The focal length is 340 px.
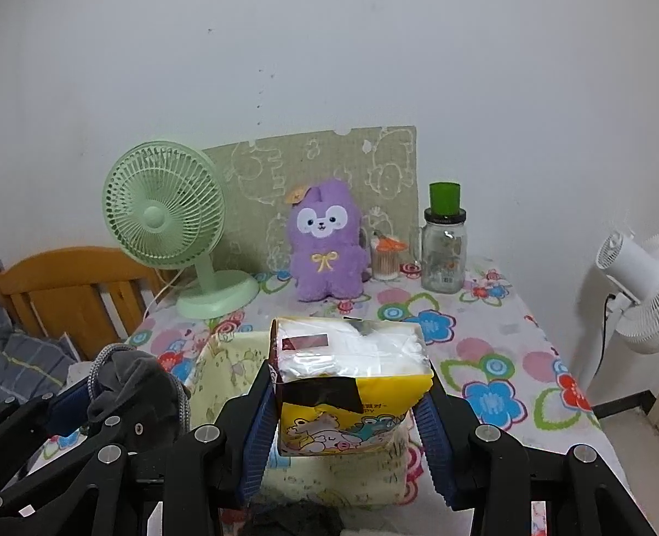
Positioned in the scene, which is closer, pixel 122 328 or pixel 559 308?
pixel 559 308

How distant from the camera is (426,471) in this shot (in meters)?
0.269

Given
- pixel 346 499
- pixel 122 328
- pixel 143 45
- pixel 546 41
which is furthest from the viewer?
pixel 122 328

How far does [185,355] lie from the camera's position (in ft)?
1.581

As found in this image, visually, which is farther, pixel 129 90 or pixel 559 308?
pixel 559 308

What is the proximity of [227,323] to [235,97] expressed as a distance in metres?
0.431

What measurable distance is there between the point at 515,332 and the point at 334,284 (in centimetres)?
30.5

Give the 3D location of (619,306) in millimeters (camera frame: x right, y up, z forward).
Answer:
(620, -75, 522)

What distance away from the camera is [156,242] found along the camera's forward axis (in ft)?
1.568

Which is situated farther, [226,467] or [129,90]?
[129,90]

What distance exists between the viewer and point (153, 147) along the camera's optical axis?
1.401 ft

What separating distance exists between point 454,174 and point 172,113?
0.593 metres

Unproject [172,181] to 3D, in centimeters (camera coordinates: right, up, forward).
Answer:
(-23.0, 12.7, 44.5)

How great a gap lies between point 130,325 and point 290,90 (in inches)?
28.26

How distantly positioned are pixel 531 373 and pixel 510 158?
44.0 cm

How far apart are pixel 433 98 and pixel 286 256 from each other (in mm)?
441

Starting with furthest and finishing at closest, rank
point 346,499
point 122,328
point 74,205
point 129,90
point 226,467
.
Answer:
point 122,328 > point 74,205 > point 129,90 > point 346,499 > point 226,467

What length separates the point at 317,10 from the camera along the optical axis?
50.2 centimetres

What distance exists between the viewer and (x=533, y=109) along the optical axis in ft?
1.764

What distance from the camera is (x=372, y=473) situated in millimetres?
214

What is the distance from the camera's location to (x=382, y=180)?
638 mm

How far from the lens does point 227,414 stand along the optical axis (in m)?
0.082

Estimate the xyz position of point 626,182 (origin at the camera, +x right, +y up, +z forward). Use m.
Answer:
(0.708, 0.219, 0.556)
